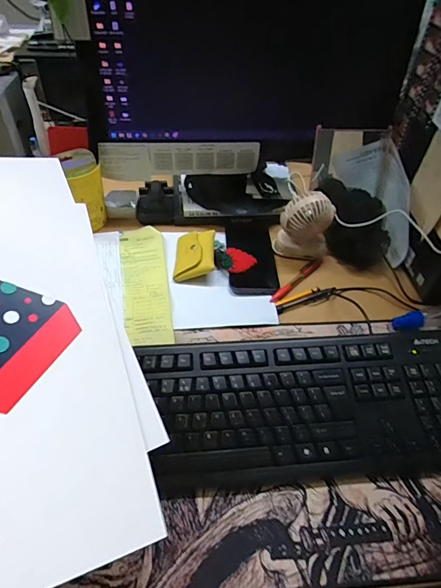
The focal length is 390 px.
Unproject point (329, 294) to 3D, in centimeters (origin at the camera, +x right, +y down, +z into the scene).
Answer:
(16.1, 0.1, 58.1)

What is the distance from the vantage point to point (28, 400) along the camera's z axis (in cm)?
29.9

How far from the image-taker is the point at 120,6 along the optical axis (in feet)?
1.704

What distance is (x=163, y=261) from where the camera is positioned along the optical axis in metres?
0.620

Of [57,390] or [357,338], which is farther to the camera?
[357,338]

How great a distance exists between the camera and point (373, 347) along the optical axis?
460mm

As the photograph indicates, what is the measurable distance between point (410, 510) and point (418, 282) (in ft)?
1.060

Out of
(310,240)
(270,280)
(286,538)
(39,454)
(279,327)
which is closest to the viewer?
(39,454)

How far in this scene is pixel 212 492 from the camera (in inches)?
15.41

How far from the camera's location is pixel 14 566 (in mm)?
245

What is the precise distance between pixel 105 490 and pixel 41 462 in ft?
0.167

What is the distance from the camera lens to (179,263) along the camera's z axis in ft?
1.978

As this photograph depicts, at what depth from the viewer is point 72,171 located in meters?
0.598

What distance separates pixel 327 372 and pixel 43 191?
35.8 centimetres

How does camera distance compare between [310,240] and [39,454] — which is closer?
[39,454]

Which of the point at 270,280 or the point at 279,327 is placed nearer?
the point at 279,327

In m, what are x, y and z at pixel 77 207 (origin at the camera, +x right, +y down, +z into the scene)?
(-0.146, -0.089, 0.402)

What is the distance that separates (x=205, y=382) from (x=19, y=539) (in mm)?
215

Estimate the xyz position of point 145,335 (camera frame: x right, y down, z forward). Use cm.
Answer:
(-9.8, 5.5, 51.4)

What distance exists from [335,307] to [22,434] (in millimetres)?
426

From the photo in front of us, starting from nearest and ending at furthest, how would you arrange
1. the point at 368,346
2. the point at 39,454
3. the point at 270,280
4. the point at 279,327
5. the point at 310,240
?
the point at 39,454 → the point at 368,346 → the point at 279,327 → the point at 310,240 → the point at 270,280

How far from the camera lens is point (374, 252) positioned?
626 millimetres

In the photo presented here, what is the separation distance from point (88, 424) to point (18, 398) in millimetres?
56
